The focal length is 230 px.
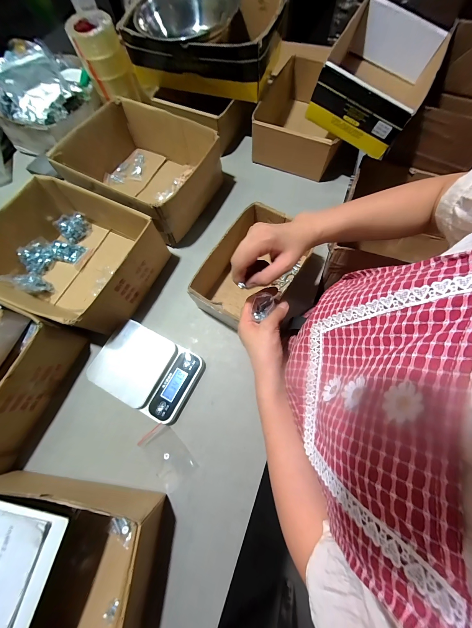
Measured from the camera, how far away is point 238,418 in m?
0.447

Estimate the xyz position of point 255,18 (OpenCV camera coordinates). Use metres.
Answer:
(0.054, -0.796, 0.623)

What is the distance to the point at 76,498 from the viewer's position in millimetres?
339

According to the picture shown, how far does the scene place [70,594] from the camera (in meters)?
0.357

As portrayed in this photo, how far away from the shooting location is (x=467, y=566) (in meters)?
0.108

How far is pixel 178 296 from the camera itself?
543 mm

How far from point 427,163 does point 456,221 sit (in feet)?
1.375

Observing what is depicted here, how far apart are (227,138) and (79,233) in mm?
529

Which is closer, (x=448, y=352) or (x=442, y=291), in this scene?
(x=448, y=352)

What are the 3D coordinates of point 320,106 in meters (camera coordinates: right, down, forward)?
(0.186, -0.455, 0.503)

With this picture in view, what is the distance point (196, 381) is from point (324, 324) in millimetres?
298

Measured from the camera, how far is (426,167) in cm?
55.7

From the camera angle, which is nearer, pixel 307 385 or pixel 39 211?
pixel 307 385

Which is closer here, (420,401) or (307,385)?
(420,401)

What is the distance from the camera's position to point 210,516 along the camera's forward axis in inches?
15.40

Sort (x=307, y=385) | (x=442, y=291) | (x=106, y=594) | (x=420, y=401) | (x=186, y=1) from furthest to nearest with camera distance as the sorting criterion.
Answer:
1. (x=186, y=1)
2. (x=106, y=594)
3. (x=307, y=385)
4. (x=442, y=291)
5. (x=420, y=401)

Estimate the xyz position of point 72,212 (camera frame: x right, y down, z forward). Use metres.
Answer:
(-0.407, -0.254, 0.581)

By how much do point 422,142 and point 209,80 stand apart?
54.1cm

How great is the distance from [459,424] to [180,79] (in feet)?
2.853

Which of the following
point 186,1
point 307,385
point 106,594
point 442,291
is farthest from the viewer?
point 186,1

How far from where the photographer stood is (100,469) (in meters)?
0.426

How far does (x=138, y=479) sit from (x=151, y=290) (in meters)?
0.384

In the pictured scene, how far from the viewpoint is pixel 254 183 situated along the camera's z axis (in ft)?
2.162
